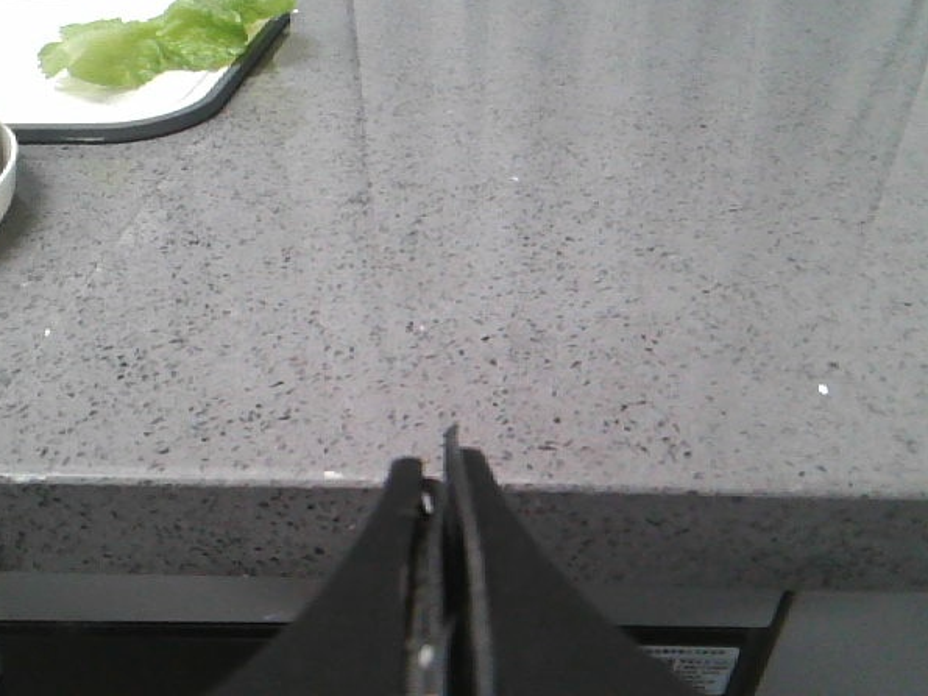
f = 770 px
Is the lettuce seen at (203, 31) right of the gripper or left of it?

Left

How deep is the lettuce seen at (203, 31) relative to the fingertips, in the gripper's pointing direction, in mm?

About 353 millimeters

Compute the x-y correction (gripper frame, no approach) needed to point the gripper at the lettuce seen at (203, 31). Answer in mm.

Left 128 millimeters, then up 61 millimeters

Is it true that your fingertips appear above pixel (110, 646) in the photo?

Yes

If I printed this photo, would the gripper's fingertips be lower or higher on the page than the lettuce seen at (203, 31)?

Lower

